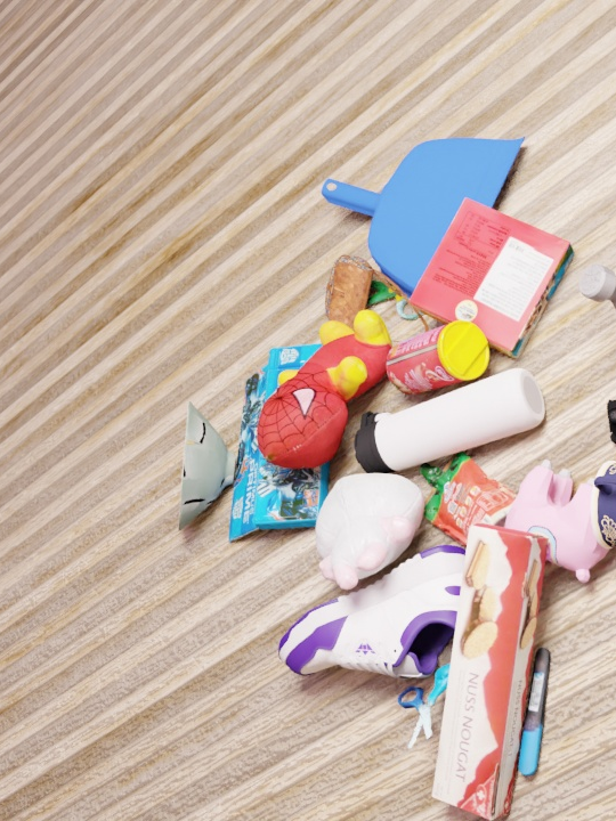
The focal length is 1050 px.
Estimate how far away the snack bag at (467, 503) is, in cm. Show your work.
Edge pixels: (423, 464), (498, 524)
Real size across the view: about 10.6 cm
Apparent size = sqrt((498 - 423)^2 + (524 - 464)^2) = 96 px
Depth = focal length * real size / apparent size = 1050 * 10.6 / 96 = 115.9 cm
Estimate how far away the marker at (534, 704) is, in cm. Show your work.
Edge pixels: (543, 647), (526, 776)
Real size across the view: about 12.8 cm
Apparent size = sqrt((543 - 526)^2 + (776 - 647)^2) = 130 px
Depth = focal length * real size / apparent size = 1050 * 12.8 / 130 = 103.4 cm
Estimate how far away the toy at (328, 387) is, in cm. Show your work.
Edge pixels: (374, 310), (275, 465)
Real size across the view: about 22.0 cm
Apparent size = sqrt((374 - 275)^2 + (465 - 310)^2) = 184 px
Depth = focal length * real size / apparent size = 1050 * 22.0 / 184 = 125.5 cm
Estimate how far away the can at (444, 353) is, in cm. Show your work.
Edge pixels: (387, 375), (488, 342)
Real size across the view: about 12.3 cm
Apparent size = sqrt((488 - 387)^2 + (375 - 342)^2) = 106 px
Depth = focal length * real size / apparent size = 1050 * 12.3 / 106 = 121.8 cm
